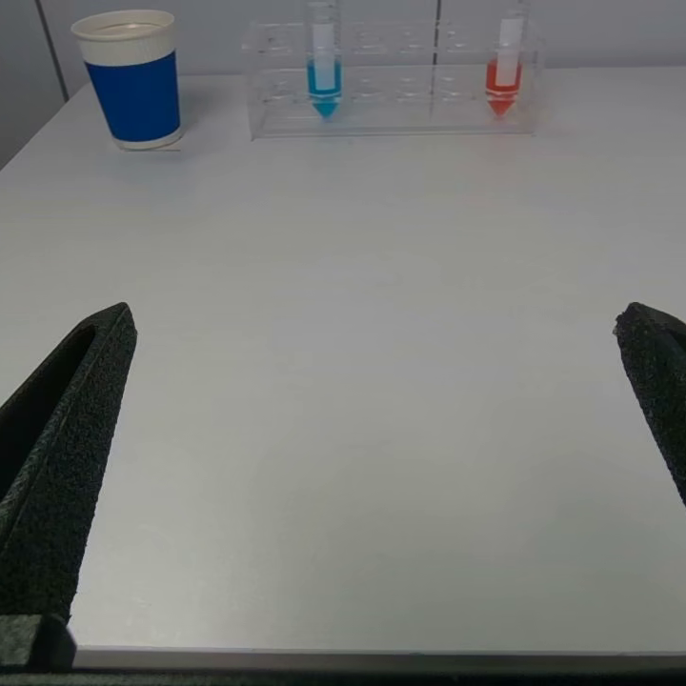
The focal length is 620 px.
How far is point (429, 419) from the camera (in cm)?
27.7
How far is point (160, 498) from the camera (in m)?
0.250
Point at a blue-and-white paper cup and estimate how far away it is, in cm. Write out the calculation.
Position in the image: (108, 34)
Opposite edges: (92, 82), (178, 77)
Span in the image = sqrt((178 - 92)**2 + (82 - 77)**2) = 86 px
Real span ~ 6.6 cm
Depth = focal length * real span / span in the image = 620 * 6.6 / 86 = 47.6 cm
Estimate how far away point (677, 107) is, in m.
0.550
